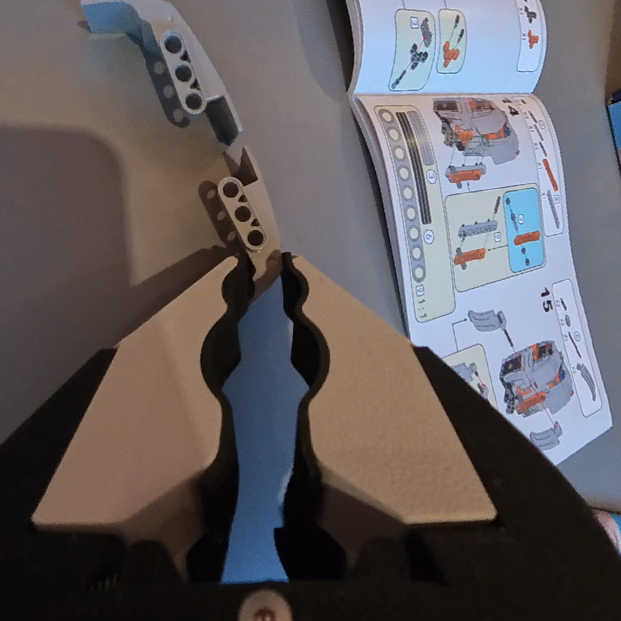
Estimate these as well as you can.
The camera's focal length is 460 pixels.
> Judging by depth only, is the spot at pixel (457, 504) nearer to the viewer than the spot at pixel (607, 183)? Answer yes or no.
yes
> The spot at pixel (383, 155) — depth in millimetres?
184
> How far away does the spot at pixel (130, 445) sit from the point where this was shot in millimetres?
73
